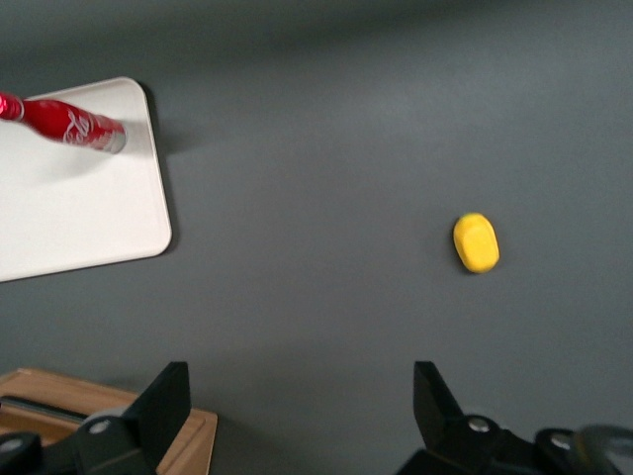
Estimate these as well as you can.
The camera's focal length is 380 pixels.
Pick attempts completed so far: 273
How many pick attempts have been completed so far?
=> 273 pick attempts
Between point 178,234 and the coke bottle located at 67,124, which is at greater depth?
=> point 178,234
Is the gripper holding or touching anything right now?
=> No, the gripper doesn't appear to be holding anything.
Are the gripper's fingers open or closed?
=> Open, with a wide gap
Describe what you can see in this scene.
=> A plain grey surface holds a cream tray with a red bottle on it at the left, and a small rounded yellow object sits by itself on the right. Part of a brown wooden box or tray shows at the lower left. Two black gripper fingers reach in from the bottom edge.
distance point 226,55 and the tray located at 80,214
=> about 13.0 in
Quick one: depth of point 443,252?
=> about 21.9 in
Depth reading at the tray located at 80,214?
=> about 23.1 in
